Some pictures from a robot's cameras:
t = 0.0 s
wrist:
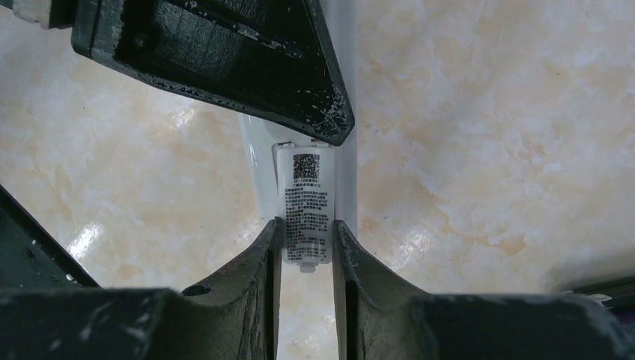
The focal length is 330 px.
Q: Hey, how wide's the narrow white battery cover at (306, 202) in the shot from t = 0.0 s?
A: 23 mm
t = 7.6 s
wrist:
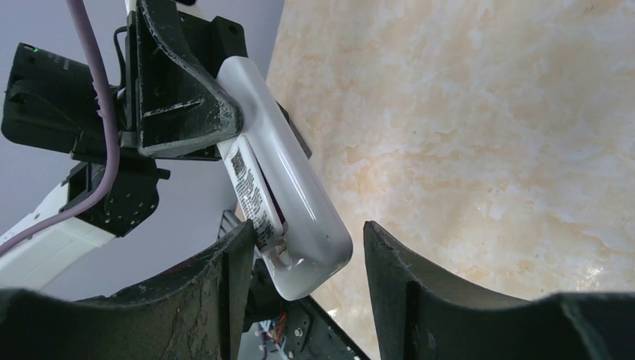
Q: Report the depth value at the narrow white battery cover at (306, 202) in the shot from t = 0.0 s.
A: 144 mm
